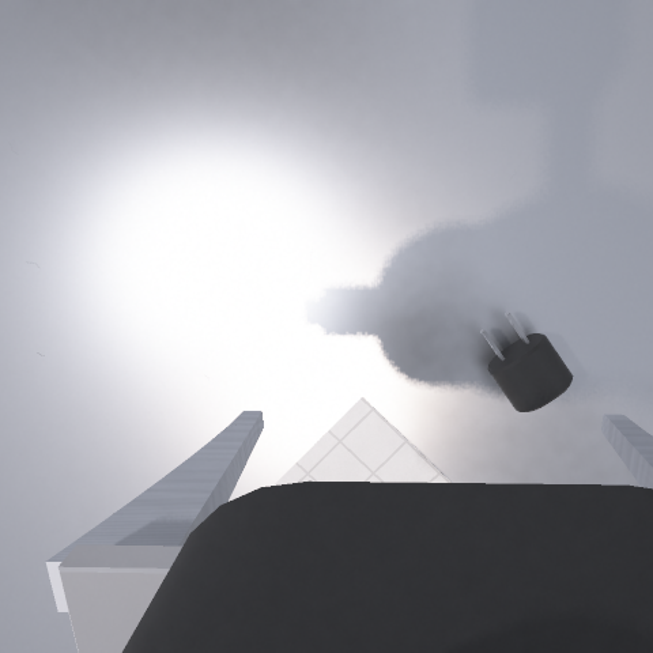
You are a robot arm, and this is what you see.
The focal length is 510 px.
<question>how much do we shift the wrist sideways to center the fingers on the plug
Answer in meters. Digits only. Use signs: + is right.</question>
<answer>0.043</answer>
<question>Exercise: find the lateral displacement from the fingertips to the spot at (15, 423). Answer in meters. Digits only. Positive means right.</question>
<answer>-0.190</answer>
<question>I need the distance from the fingertips to the spot at (261, 389). Answer in meters. Digits only.</question>
<answer>0.114</answer>
<question>How far away along the pointing direction is the plug from the gripper fingertips, in meters? Digits only.</question>
<answer>0.059</answer>
